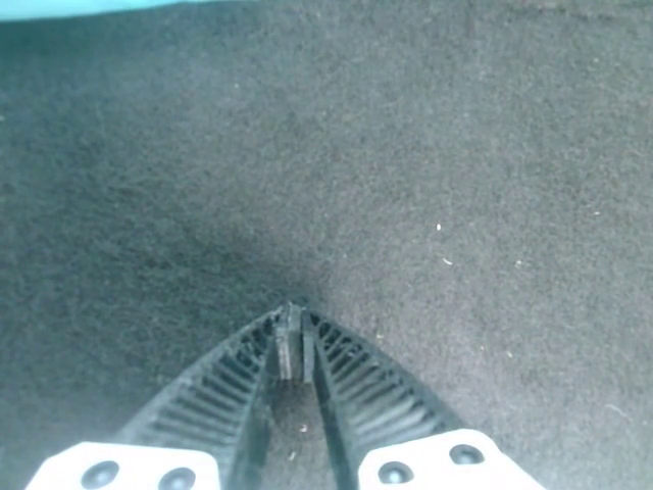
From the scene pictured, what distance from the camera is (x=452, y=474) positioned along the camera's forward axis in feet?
0.263

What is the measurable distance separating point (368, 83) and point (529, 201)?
6.0 cm

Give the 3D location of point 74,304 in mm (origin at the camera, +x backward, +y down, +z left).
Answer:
(-125, 16, 71)

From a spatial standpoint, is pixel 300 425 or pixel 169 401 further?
pixel 300 425

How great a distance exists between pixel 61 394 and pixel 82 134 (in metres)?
0.070

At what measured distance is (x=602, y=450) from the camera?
13.5cm

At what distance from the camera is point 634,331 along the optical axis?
134mm

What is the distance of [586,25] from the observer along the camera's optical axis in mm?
127

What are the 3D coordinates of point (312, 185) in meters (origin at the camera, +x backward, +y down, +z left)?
(-0.121, -0.016, 0.007)

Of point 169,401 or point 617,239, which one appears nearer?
point 169,401

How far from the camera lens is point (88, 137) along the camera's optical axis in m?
0.124

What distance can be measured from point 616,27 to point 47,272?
0.170 m

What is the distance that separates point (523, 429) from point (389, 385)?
0.055m

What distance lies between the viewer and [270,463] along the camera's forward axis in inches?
5.27

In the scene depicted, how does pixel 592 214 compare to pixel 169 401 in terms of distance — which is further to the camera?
pixel 592 214

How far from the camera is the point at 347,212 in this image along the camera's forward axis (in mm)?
121

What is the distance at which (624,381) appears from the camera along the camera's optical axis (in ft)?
0.442

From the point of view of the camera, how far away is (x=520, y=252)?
132 millimetres

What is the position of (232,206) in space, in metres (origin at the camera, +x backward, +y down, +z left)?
(-0.128, -0.011, 0.030)

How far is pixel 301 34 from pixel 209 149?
39mm

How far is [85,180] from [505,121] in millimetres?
118
